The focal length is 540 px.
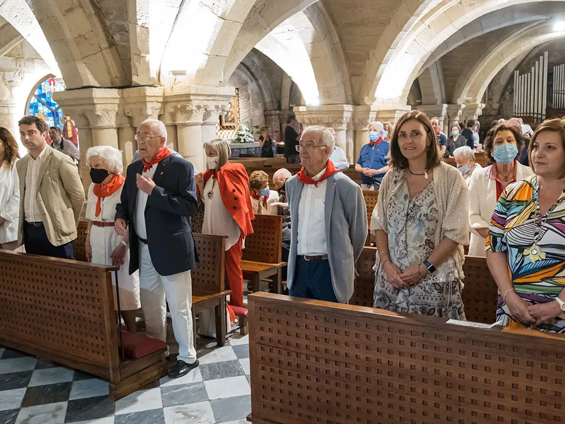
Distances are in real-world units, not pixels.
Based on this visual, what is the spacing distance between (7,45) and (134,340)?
968 cm

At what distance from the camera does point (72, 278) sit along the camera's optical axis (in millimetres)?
3333

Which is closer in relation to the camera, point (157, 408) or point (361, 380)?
point (361, 380)

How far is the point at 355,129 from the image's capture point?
10.1 meters

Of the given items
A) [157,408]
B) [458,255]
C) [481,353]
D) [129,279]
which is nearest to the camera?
[481,353]

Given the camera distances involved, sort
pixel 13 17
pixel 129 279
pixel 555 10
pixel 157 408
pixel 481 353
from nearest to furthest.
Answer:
pixel 481 353 < pixel 157 408 < pixel 129 279 < pixel 13 17 < pixel 555 10

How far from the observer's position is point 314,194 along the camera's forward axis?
9.31 ft

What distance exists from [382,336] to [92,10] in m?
4.52

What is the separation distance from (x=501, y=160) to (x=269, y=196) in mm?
2641

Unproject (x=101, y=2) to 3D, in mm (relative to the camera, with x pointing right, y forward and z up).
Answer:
(-1738, 5277, 2020)

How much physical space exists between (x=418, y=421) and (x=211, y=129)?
4.37 metres

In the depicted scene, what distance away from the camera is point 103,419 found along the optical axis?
3.03m

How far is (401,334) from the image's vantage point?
2143 mm

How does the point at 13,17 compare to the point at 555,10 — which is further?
the point at 555,10

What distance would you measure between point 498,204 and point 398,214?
1.52ft

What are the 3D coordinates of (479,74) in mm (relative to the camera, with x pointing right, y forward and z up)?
(5767, 15519, 4013)

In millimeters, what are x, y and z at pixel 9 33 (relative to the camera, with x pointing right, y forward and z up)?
(-5349, 10824, 3501)

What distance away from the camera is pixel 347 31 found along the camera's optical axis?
9249 mm

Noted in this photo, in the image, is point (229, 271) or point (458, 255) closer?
point (458, 255)

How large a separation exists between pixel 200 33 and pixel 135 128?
1.18 metres

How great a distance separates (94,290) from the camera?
3239mm

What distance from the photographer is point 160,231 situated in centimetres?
325

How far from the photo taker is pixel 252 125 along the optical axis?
1767 cm
